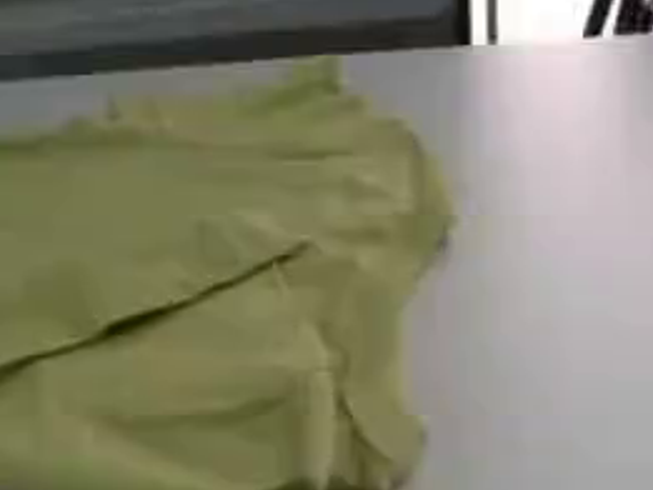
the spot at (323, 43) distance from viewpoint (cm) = 133.5
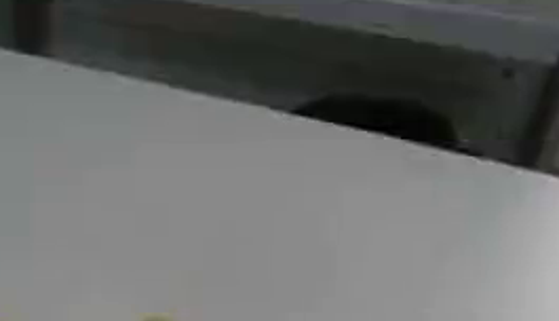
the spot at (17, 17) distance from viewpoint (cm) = 130.7
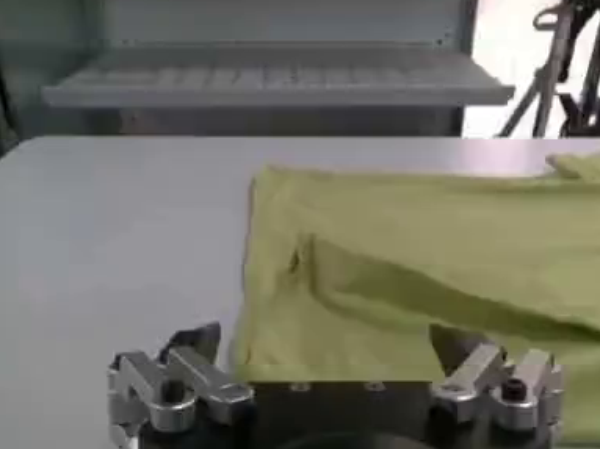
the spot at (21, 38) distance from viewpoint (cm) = 91.2
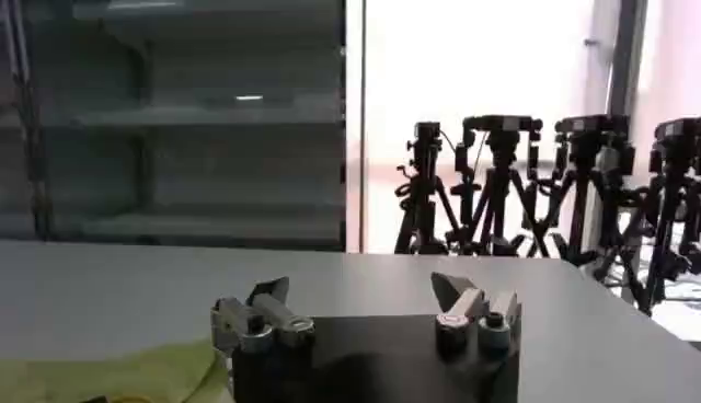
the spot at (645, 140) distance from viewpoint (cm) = 152.3
